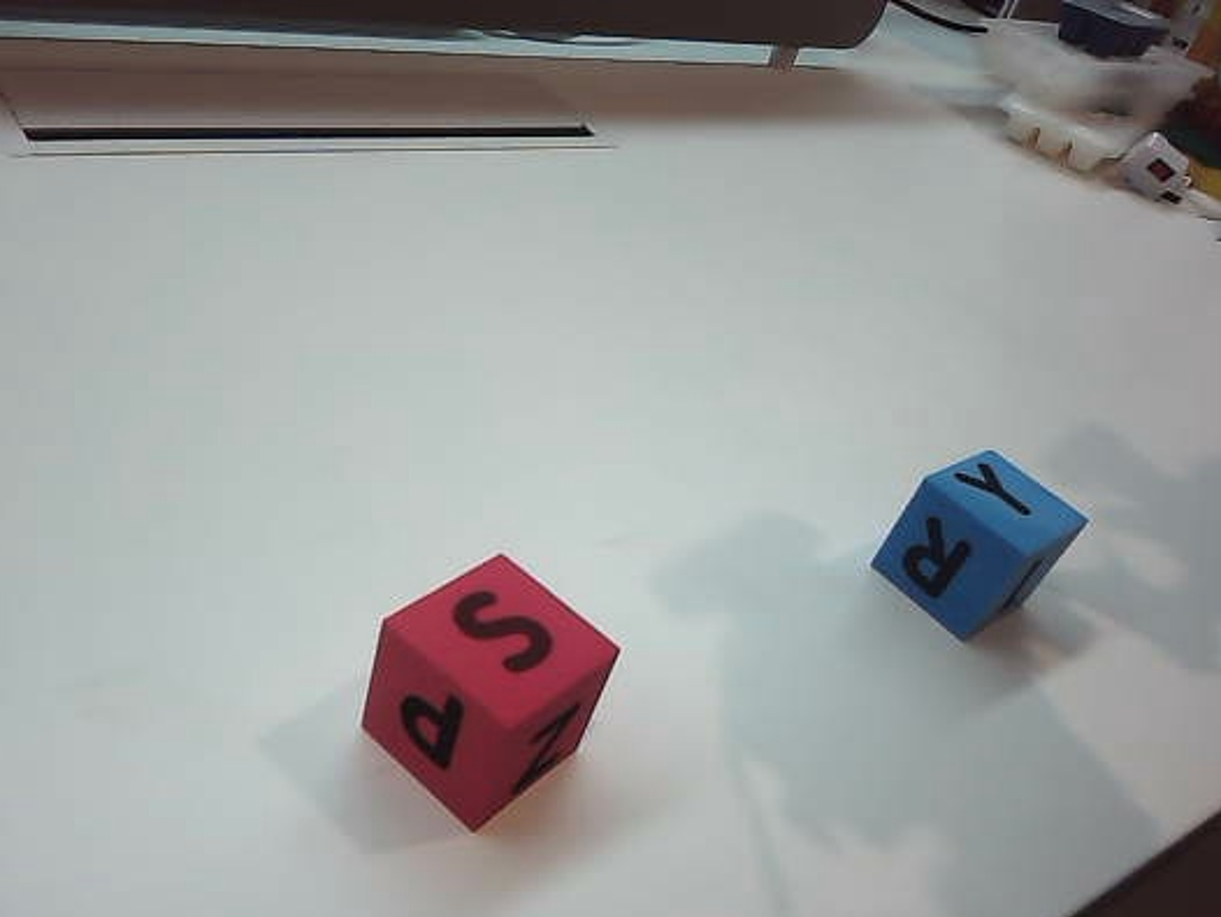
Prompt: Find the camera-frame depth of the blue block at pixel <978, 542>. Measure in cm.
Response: The camera is 42.6 centimetres from the blue block at pixel <978, 542>.

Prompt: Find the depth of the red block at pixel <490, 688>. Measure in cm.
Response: The camera is 30.0 centimetres from the red block at pixel <490, 688>.

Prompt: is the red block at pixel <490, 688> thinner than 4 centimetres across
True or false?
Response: false

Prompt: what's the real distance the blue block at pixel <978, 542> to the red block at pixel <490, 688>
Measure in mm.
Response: Best guess: 233 millimetres.

